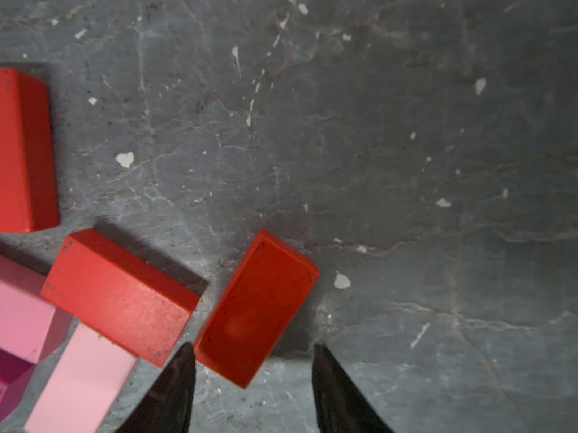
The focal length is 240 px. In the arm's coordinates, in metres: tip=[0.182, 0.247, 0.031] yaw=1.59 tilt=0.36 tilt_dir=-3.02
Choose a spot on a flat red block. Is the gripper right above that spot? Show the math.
Flat red block: pixel (257, 307)
Where the gripper would land: (259, 341)
Error right in the picture: about -0.001 m
Error up in the picture: about 0.014 m
Picture right, in the arm's axes = (cos(yaw), sin(yaw)) = (cos(1.59), sin(1.59)) = (-0.019, 1.000)
Picture up, in the arm's axes = (-sin(yaw), cos(yaw)) = (-1.000, -0.019)
Move = error right * picture right + error up * picture up = -0.001 * (-0.019, 1.000) + 0.014 * (-1.000, -0.019) = (-0.014, -0.001) m
Goal = tip + move = (0.182, 0.247) + (-0.014, -0.001) = (0.168, 0.246) m
Distance to move = sqrt((-0.014)^2 + (-0.001)^2) = 0.014 m
Lined up (within 0.02 m)? 0.014 < 0.02, so yes
